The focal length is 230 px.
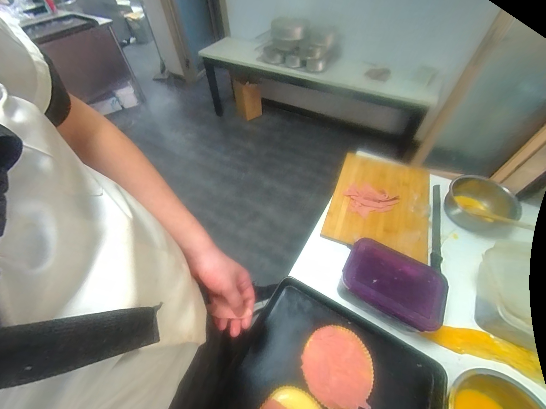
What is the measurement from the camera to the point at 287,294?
23.70 inches

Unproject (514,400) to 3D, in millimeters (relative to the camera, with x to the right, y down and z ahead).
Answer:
(460, 373, 437)

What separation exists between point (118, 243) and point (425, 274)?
60.0cm

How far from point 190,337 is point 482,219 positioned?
0.827m

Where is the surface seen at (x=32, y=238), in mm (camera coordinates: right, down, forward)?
(-169, 24, 162)

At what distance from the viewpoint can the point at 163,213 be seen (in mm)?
362

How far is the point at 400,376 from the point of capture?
19.78 inches

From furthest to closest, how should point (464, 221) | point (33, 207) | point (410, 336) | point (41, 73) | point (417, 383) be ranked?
point (464, 221), point (410, 336), point (417, 383), point (41, 73), point (33, 207)

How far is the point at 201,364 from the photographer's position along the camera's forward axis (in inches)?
20.24

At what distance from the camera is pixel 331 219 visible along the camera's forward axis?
0.734 m

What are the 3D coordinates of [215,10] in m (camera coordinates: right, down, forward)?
(-0.475, -1.610, 1.901)

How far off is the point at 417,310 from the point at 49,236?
1.938 feet

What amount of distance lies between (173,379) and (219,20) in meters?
2.398

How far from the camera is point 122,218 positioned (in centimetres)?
23.1

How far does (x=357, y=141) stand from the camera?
2165 mm

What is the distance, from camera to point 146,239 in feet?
0.891

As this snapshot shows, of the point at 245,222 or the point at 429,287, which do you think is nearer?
the point at 429,287

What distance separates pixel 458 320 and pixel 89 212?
81.6 centimetres

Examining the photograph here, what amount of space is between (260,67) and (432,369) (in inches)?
78.48

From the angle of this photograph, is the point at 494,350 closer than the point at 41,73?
No

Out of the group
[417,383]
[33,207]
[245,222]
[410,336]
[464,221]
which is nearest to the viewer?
[33,207]

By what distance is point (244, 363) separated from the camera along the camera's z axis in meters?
0.522

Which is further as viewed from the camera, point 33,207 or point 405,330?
point 405,330
